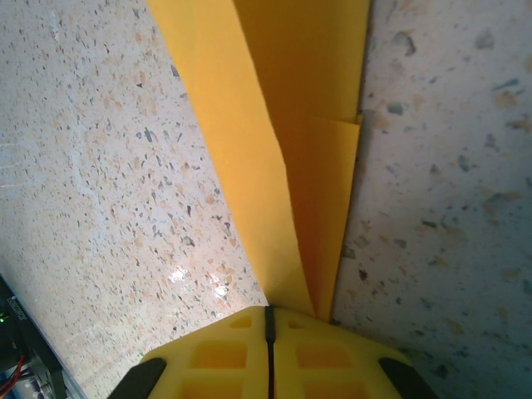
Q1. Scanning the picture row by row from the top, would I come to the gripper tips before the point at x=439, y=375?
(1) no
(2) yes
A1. 2

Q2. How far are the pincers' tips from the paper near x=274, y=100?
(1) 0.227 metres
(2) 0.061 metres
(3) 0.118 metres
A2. 2

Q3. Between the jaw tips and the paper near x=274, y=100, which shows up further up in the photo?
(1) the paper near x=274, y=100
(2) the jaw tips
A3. 1

